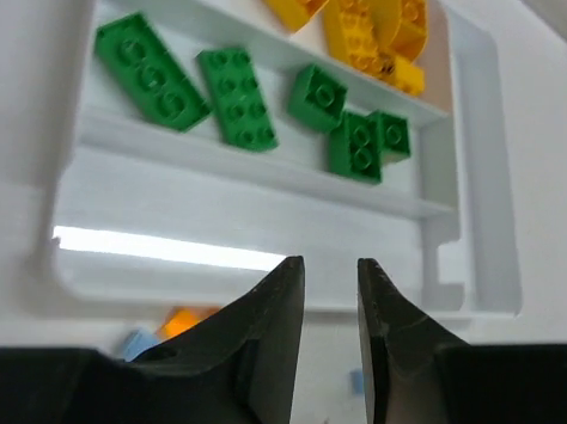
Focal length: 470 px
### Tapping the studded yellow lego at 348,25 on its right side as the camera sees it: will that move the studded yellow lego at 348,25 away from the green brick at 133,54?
no

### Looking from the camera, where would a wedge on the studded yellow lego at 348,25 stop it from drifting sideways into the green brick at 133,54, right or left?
left

